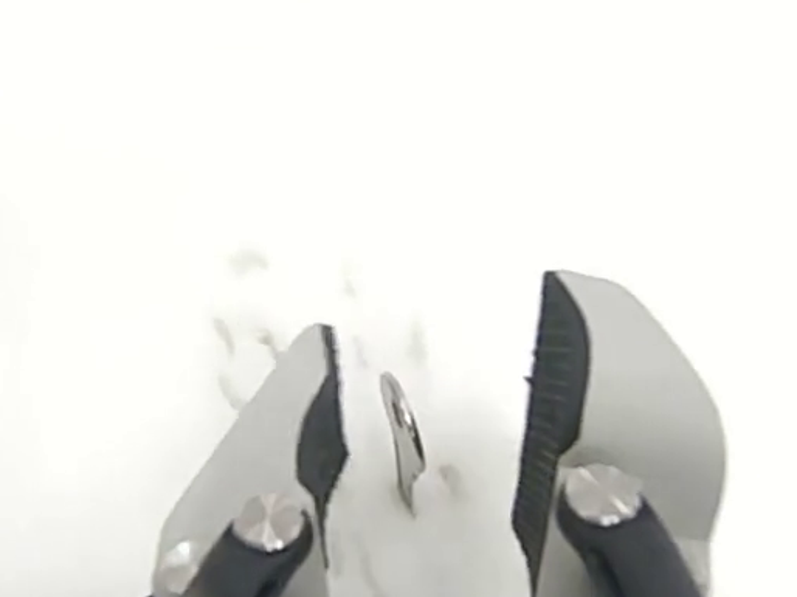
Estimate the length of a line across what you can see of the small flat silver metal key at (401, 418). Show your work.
Real size ~ 2.2 cm
Edges: (394, 377), (413, 485)
Size in pixels = sqrt((413 - 394)**2 + (485 - 377)**2) = 110 px
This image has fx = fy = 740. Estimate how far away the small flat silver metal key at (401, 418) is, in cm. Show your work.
Distance from the camera = focal length * real size / size in pixels = 740 * 2.2 / 110 = 14.8 cm
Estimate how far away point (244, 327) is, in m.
0.15
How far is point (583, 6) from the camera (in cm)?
19.7
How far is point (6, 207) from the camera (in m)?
0.16
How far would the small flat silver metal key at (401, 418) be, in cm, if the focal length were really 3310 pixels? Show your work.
Distance from the camera = focal length * real size / size in pixels = 3310 * 2.2 / 110 = 66.2 cm
